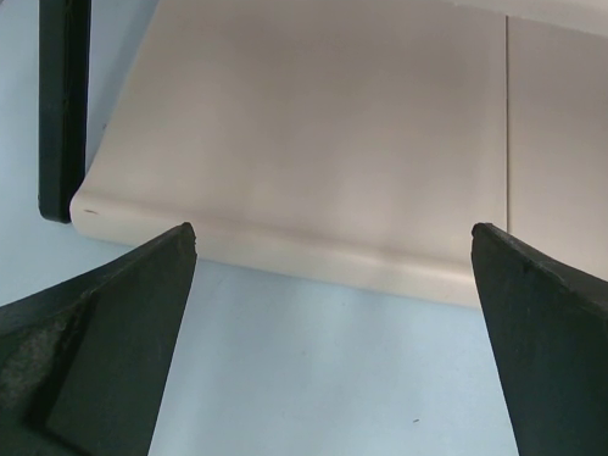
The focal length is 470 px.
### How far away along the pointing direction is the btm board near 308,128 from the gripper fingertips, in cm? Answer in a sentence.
Along the gripper's pointing direction, the btm board near 308,128 lies ahead of the fingertips by 11.1 centimetres.

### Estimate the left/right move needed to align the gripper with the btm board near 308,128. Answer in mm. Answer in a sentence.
In the left-right direction, the btm board near 308,128 is displaced from the claw by 11 millimetres left.

